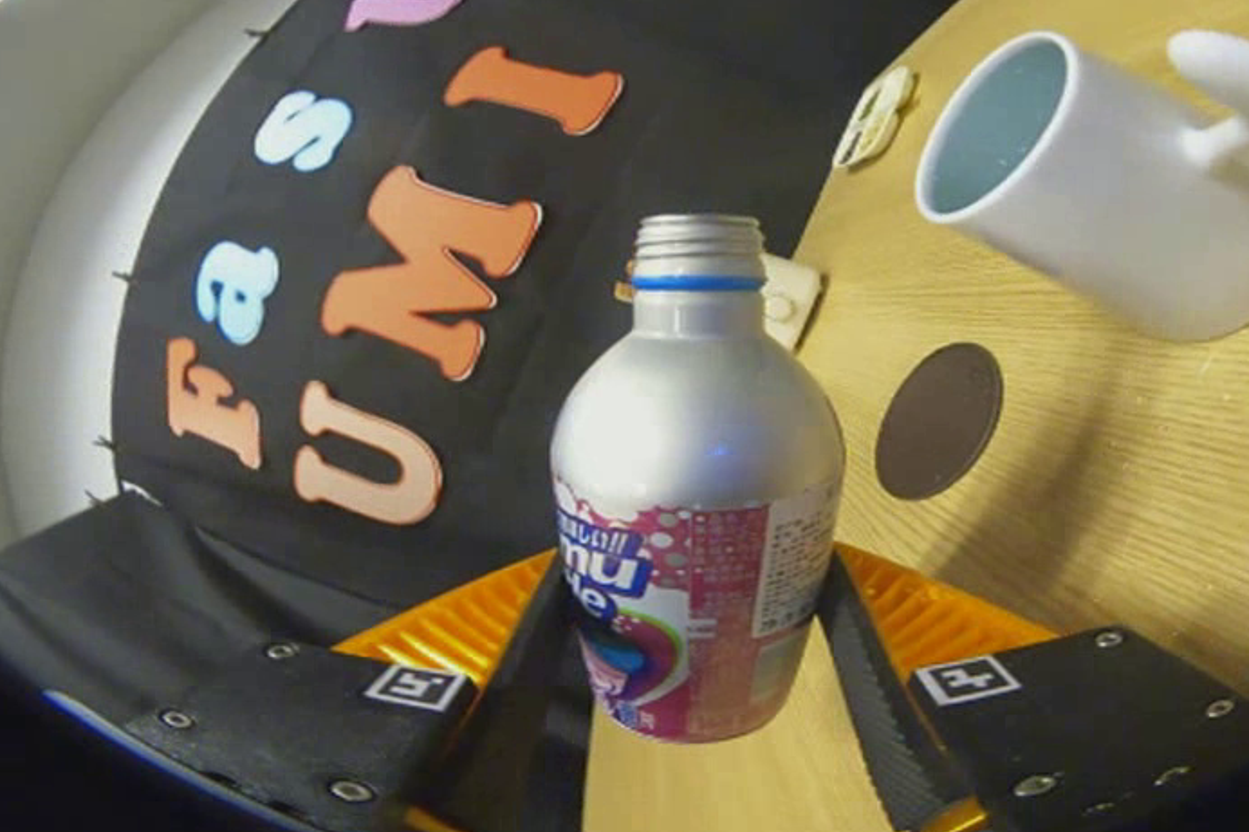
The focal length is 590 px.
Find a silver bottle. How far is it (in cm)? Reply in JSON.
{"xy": [695, 471], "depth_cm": 10.0}
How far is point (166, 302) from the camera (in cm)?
71.4
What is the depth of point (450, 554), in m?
0.796
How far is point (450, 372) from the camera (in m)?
0.748
